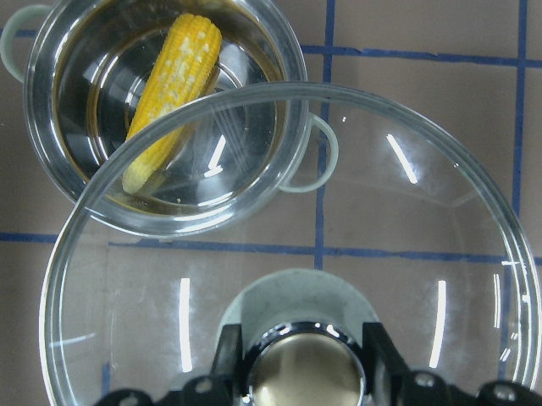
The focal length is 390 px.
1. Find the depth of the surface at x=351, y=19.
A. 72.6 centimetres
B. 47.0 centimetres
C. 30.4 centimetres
B. 47.0 centimetres
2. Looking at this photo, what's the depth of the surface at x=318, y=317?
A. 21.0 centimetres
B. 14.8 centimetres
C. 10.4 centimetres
B. 14.8 centimetres
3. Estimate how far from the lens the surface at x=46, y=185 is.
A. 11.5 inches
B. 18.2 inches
B. 18.2 inches
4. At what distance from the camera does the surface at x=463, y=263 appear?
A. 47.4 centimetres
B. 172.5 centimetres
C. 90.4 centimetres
A. 47.4 centimetres
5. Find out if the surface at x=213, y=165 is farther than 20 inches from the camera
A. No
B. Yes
A. No
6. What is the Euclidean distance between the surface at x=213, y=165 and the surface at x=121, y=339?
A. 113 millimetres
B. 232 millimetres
B. 232 millimetres
